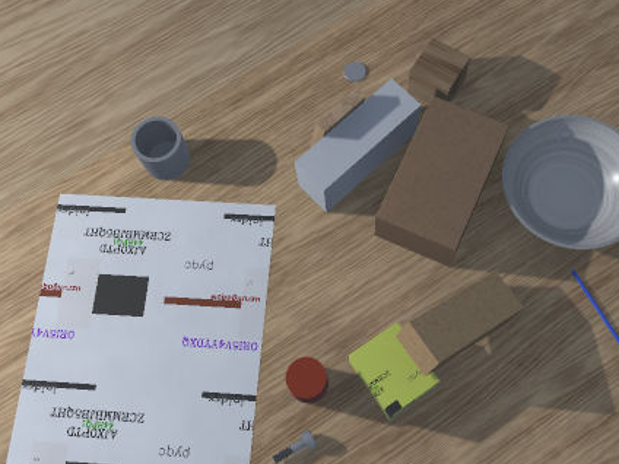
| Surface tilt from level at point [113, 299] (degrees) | 0 |
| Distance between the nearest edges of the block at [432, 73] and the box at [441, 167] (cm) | 1.6 |
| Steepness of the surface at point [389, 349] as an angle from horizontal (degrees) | 0 |
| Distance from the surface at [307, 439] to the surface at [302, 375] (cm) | 5.5 |
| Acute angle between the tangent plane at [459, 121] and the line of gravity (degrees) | 90 |
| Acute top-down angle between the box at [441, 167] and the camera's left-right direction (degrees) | 65 |
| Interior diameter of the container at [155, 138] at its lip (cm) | 3.9 |
